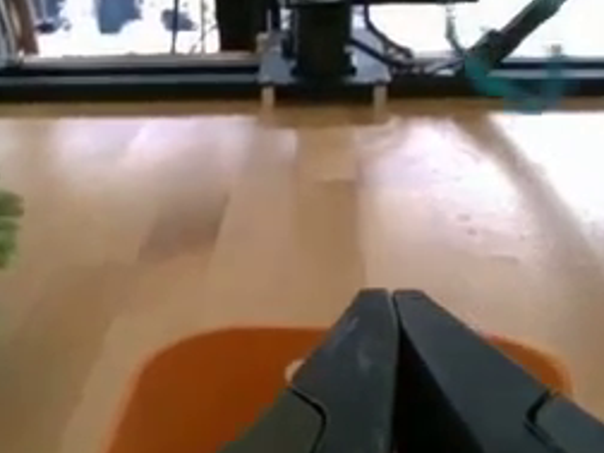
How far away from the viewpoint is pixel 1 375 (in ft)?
1.266

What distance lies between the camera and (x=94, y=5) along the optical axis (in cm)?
294.5

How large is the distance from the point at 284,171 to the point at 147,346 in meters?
0.231

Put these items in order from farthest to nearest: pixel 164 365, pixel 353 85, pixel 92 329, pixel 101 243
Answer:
pixel 353 85, pixel 101 243, pixel 92 329, pixel 164 365

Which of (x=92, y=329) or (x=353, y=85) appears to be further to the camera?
(x=353, y=85)

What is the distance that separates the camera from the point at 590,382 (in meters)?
0.374

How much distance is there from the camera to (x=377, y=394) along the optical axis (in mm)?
74

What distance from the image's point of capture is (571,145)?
0.641m

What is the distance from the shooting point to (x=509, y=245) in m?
0.493

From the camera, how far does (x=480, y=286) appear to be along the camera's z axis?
1.477 ft

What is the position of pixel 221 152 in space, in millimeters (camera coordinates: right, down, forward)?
(-66, -61, 639)

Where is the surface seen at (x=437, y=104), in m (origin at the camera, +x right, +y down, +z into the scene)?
(0.129, -0.118, 0.742)

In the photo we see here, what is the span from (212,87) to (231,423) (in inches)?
20.43

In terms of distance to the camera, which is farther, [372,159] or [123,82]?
[123,82]

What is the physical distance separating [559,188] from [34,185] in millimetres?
391

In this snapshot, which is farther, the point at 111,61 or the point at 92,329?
the point at 111,61

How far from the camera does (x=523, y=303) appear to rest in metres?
0.434

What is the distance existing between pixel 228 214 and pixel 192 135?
0.159 metres

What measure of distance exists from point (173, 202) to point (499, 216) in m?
0.228

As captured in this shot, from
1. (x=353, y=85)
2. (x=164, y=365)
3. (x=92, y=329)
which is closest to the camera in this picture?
(x=164, y=365)

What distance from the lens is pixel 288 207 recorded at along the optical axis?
54.9 cm

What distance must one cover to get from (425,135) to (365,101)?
100mm

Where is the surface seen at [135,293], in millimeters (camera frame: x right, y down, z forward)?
(-97, 39, 452)
